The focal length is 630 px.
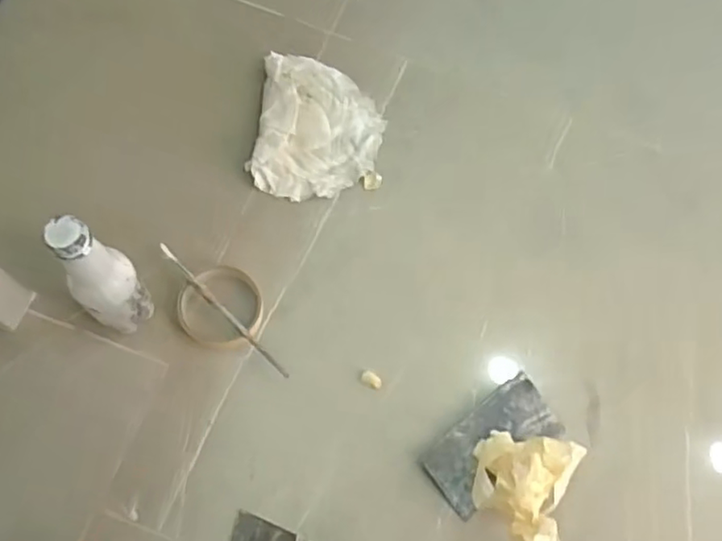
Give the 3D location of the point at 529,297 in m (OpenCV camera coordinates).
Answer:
(0.183, 0.029, 0.691)

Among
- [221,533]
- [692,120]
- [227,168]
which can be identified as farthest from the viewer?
[692,120]

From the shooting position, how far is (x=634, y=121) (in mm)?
786

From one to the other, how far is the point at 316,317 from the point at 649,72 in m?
0.541

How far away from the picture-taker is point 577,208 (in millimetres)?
737

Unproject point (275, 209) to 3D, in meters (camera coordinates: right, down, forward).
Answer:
(-0.096, -0.068, 0.698)

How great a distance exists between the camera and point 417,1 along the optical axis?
82.9cm

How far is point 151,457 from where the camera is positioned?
592mm

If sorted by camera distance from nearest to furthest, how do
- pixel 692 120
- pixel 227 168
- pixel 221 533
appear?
1. pixel 221 533
2. pixel 227 168
3. pixel 692 120

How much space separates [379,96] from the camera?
2.498 ft

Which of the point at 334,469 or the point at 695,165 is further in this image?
the point at 695,165

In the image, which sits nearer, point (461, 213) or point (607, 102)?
point (461, 213)

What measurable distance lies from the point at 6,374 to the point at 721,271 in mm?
764

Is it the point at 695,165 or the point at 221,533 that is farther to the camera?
the point at 695,165

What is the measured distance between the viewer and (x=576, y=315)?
2.246 ft

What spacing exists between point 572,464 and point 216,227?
1.414 feet

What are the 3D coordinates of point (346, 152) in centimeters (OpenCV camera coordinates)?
(-1.7, -13.7, 72.6)

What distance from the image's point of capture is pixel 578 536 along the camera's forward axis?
1.998 feet

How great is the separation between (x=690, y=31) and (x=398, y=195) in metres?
0.483

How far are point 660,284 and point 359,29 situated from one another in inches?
18.86

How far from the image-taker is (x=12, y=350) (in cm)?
60.9

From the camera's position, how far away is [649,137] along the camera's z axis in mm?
778

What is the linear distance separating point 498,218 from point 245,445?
37.1 cm
